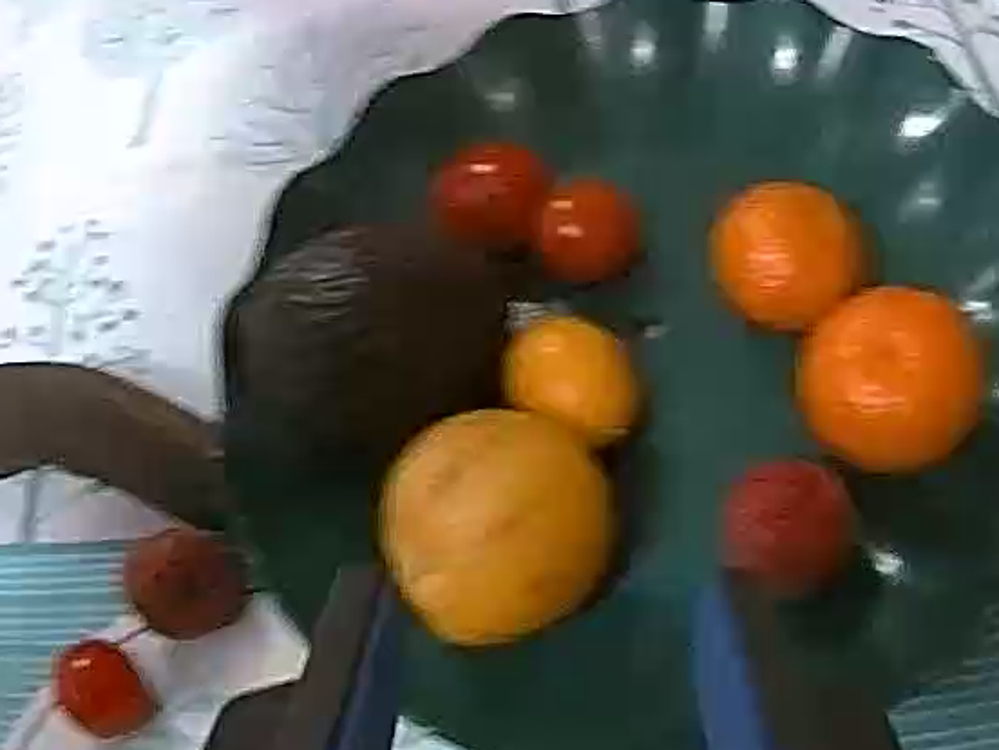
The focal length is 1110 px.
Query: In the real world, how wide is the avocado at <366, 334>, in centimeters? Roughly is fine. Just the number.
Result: 7
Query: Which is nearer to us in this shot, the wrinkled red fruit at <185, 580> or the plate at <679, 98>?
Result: wrinkled red fruit
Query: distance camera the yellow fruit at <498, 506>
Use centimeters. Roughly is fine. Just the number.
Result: 24
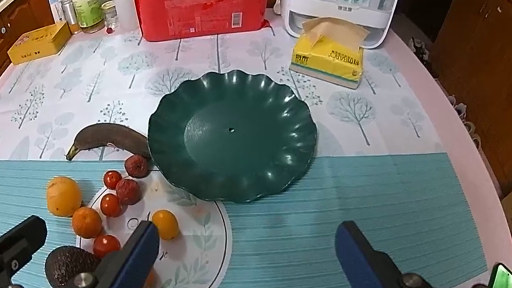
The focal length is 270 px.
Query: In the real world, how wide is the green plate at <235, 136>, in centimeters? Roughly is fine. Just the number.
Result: 24
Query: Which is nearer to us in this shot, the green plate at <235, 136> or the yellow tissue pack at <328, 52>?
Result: green plate
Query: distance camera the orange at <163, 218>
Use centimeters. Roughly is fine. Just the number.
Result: 29
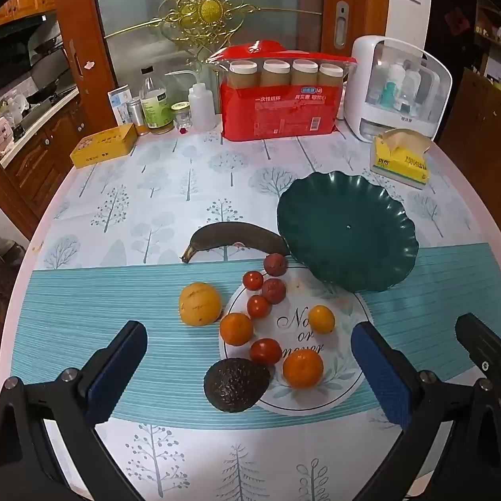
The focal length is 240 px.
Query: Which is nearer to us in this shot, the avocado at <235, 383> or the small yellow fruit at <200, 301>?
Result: avocado
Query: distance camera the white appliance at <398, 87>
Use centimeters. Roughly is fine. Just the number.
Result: 42
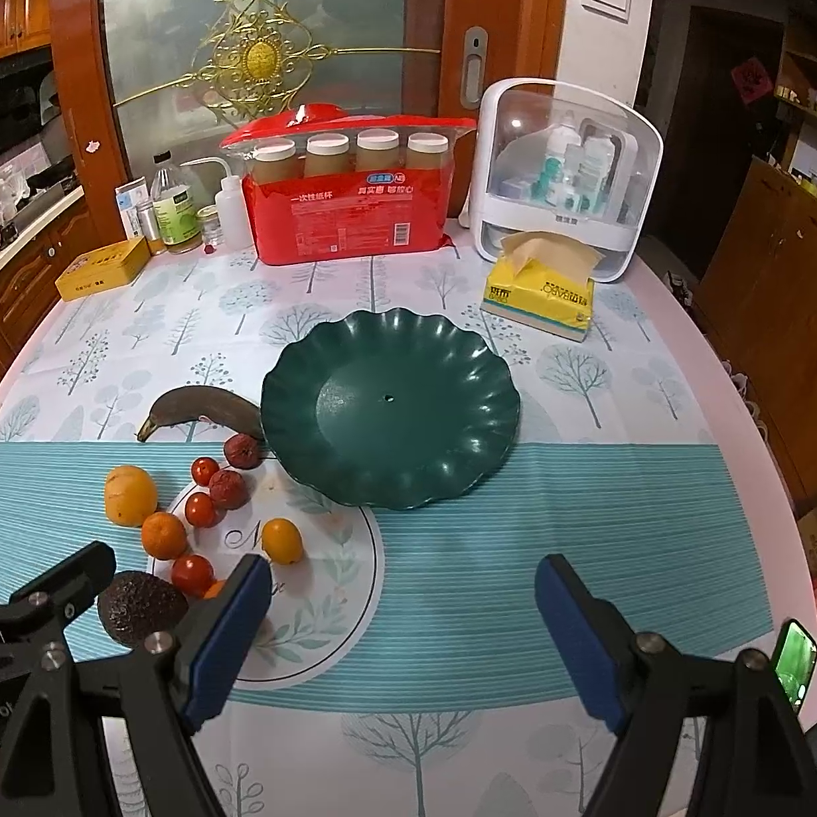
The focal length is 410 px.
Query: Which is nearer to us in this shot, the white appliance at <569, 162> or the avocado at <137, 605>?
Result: avocado
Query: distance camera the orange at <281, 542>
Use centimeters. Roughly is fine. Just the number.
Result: 28
